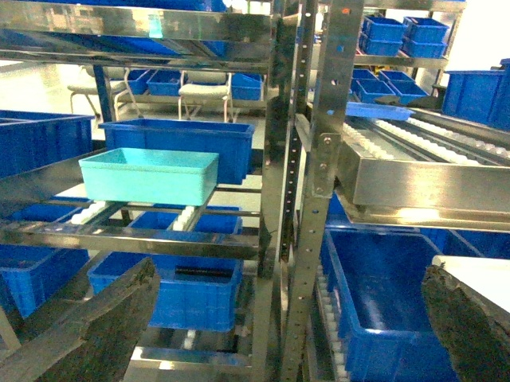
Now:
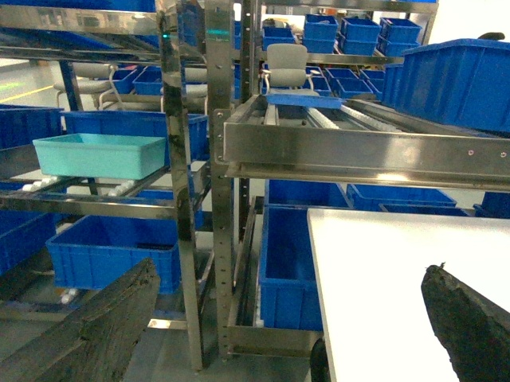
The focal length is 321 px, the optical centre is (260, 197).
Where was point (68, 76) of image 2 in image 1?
[102, 81]
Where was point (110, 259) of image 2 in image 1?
[161, 293]
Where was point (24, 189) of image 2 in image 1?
[73, 220]
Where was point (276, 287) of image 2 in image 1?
[373, 339]
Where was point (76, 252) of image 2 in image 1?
hidden
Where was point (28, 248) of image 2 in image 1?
[62, 276]
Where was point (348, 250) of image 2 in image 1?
out of view
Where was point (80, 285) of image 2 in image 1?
hidden
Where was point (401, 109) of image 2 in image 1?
[507, 127]
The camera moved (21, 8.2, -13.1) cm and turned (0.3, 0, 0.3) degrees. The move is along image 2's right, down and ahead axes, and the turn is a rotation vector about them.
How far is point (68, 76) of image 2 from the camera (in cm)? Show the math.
Match in image 1: (102, 81)
Lens distortion: small
Corrected for the turn = (102, 81) rotated by (-0.3, 0, -0.3) degrees = (102, 84)
Disparity in x = 102 - 68 = 34 px
Pixels from centre = 102 - 260 = -158 px
Depth = (focal length × move right - pixels from centre × move ahead) / disparity = (321 × 21 - (-158) × (-13.1)) / 34 = (6741 - 2069.8) / 34 = 4671.2 / 34 = 137.4 cm
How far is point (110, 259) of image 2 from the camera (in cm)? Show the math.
Match in image 1: (161, 293)
Lens distortion: small
Corrected for the turn = (161, 293) rotated by (-0.3, 0, -0.3) degrees = (161, 295)
Disparity in x = 161 - 110 = 51 px
Pixels from centre = 161 - 260 = -99 px
Depth = (focal length × move right - pixels from centre × move ahead) / disparity = (321 × 21 - (-99) × (-13.1)) / 51 = (6741 - 1296.9) / 51 = 5444.1 / 51 = 106.7 cm
